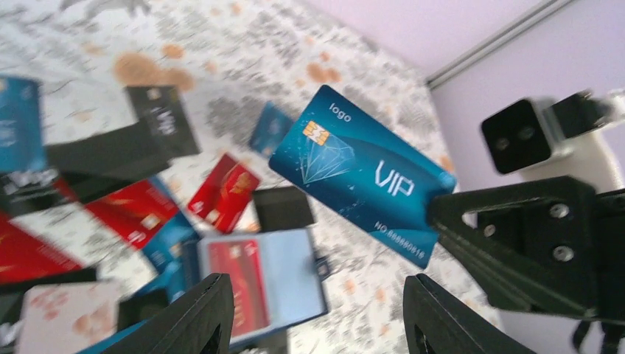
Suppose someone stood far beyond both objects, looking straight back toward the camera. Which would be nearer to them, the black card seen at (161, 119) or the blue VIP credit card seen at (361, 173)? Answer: the black card
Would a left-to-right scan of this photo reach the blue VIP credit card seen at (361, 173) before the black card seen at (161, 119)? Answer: no
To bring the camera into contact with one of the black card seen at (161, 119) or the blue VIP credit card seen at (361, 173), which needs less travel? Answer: the blue VIP credit card
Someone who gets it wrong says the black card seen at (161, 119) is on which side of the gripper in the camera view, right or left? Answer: right
